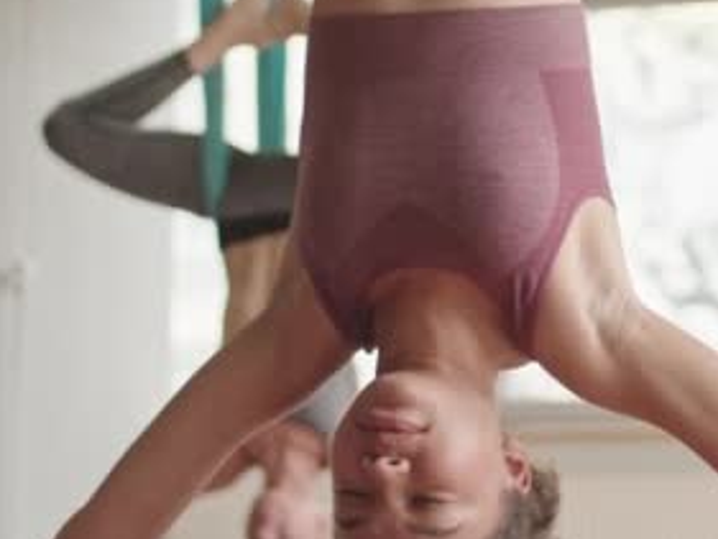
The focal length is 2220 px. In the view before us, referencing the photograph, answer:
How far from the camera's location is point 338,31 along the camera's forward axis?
107 inches

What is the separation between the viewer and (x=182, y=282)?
852 centimetres

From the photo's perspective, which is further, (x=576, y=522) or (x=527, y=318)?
(x=576, y=522)

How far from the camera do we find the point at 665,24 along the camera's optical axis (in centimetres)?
799

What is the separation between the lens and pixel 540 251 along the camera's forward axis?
2521 millimetres

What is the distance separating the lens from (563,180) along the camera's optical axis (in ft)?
8.45

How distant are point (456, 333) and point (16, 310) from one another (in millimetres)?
5108

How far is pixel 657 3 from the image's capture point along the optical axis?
7.95m

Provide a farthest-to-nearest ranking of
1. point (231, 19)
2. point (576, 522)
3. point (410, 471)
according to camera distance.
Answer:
point (576, 522)
point (231, 19)
point (410, 471)

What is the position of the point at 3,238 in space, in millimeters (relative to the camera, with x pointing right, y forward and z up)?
(-1174, 7458, 102)

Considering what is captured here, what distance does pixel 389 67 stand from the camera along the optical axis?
2.65m

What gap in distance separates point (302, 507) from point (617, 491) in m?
2.83

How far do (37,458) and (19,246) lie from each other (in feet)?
2.35

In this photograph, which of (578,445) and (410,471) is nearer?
(410,471)

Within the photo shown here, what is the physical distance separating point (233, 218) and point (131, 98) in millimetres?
337

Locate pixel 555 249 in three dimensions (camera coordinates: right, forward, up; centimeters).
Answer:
(22, 253, 2)

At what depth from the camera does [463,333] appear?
2524 mm

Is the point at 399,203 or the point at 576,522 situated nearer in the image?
the point at 399,203

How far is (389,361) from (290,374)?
0.59 feet

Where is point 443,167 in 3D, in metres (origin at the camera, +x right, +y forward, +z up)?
(0.10, 2.57, 0.12)

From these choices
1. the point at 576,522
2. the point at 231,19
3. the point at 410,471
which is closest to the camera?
the point at 410,471

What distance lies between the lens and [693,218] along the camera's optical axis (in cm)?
785

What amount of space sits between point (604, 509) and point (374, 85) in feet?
16.4
